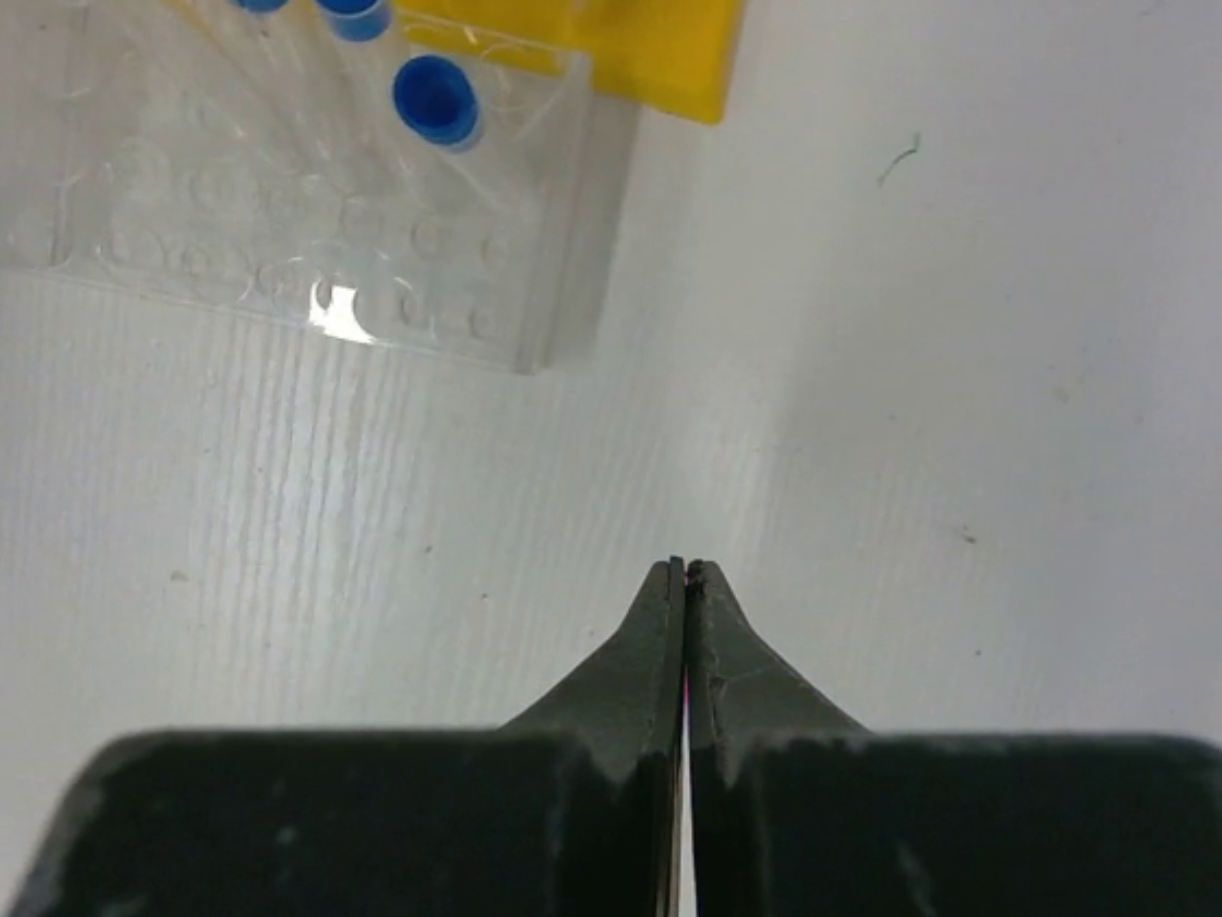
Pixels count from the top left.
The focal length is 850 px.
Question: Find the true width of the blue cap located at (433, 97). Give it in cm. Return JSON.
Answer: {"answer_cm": 1.3}

